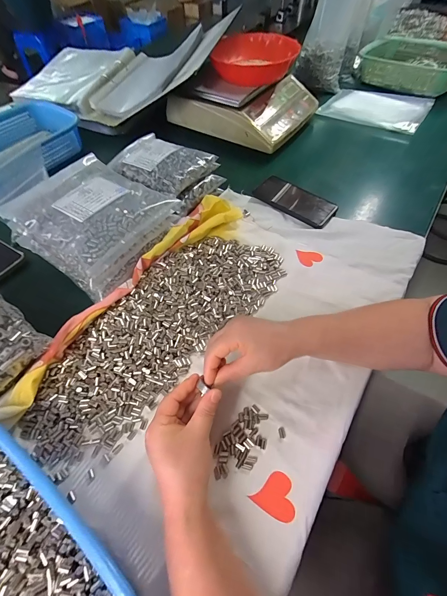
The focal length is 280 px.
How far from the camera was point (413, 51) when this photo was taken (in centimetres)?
84.0

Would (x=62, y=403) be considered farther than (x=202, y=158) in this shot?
No

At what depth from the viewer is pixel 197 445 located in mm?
276

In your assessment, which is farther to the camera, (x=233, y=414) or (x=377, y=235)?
(x=377, y=235)

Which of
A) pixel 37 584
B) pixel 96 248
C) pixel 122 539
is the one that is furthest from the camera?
pixel 96 248

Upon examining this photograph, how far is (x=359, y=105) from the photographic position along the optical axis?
0.772 m

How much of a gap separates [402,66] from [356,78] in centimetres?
16.1

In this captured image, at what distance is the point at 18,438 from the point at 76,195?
1.134 feet

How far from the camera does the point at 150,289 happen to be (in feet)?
1.485

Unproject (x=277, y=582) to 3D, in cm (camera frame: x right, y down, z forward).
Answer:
(5.1, 26.9, 26.6)

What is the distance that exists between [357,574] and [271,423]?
23.6 cm

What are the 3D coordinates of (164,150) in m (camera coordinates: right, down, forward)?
(-0.110, -0.275, 0.522)

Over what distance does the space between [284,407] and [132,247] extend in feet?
1.067

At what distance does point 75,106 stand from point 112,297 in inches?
25.33

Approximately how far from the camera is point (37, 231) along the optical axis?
1.415 ft

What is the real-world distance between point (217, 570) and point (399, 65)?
44.76 inches

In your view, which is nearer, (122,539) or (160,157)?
(122,539)

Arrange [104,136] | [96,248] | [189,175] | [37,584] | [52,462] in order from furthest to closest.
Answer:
[104,136], [189,175], [96,248], [52,462], [37,584]

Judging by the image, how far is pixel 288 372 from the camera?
38.3 cm

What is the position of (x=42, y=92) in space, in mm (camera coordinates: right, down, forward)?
(-500, -567, 775)

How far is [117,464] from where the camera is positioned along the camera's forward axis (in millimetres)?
330

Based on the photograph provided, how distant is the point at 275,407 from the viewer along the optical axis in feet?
1.174

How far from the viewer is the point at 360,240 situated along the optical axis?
0.513 m
